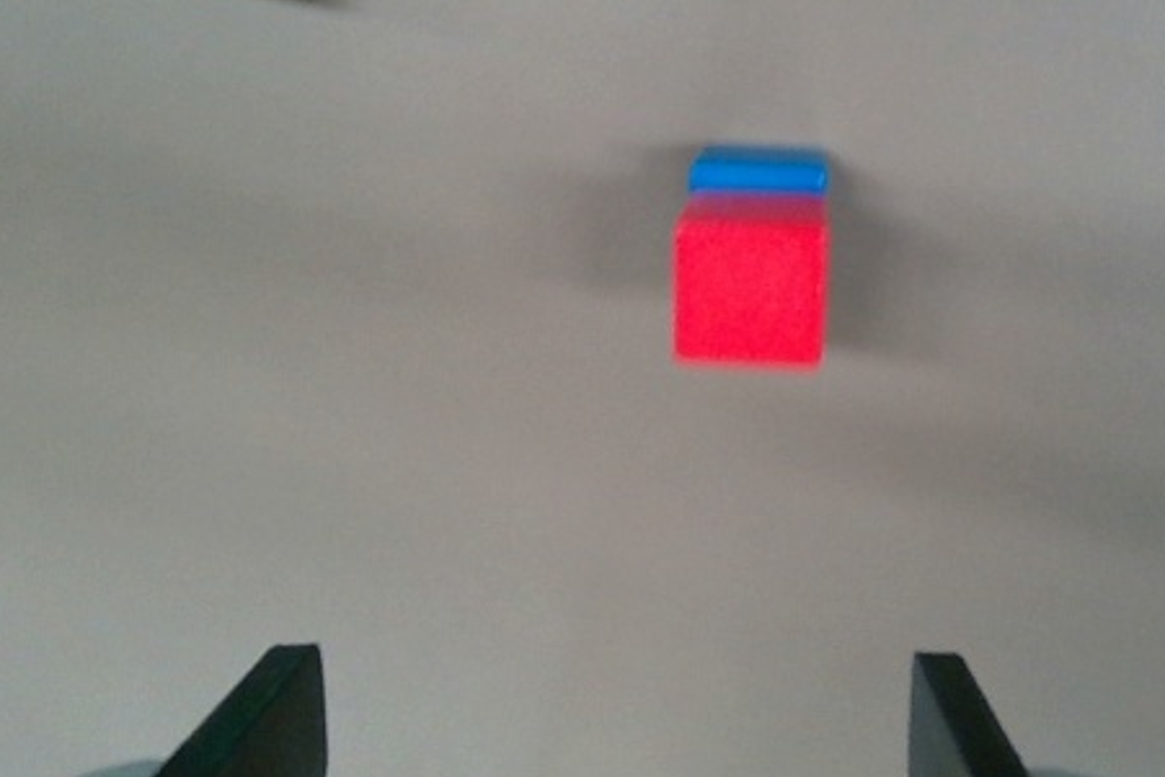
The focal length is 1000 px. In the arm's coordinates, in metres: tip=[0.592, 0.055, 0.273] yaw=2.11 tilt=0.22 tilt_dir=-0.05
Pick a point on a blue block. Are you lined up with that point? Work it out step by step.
Blue block: at (758, 169)
Going straight down, the gripper lands at: (720, 341)
Offset right in the image ≈ 0.009 m
Offset up in the image ≈ 0.047 m
Image right, in the arm's axes = (cos(yaw), sin(yaw)) = (cos(2.11), sin(2.11)) = (-0.513, 0.858)
Image up, in the arm's axes = (-sin(yaw), cos(yaw)) = (-0.858, -0.513)
Move = offset right · image right + offset up · image up = 0.009 · (-0.513, 0.858) + 0.047 · (-0.858, -0.513) = (-0.045, -0.016) m
Goal = tip + move = (0.592, 0.055) + (-0.045, -0.016) = (0.547, 0.039) m
Length of the move = √((-0.045)² + (-0.016)²) = 0.048 m
Lined up (within 0.02 m)? 0.048 ≥ 0.02, so no
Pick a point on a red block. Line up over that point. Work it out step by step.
Red block: at (752, 285)
Going straight down, the gripper lands at: (720, 341)
Offset right in the image ≈ 0.011 m
Offset up in the image ≈ 0.019 m
Image right, in the arm's axes = (cos(yaw), sin(yaw)) = (cos(2.11), sin(2.11)) = (-0.513, 0.858)
Image up, in the arm's axes = (-sin(yaw), cos(yaw)) = (-0.858, -0.513)
Move = offset right · image right + offset up · image up = 0.011 · (-0.513, 0.858) + 0.019 · (-0.858, -0.513) = (-0.022, 0.000) m
Goal = tip + move = (0.592, 0.055) + (-0.022, 0.000) = (0.570, 0.055) m
Length of the move = √((-0.022)² + 0.000²) = 0.022 m
Lined up already (within 0.02 m)? 0.022 ≥ 0.02, so no
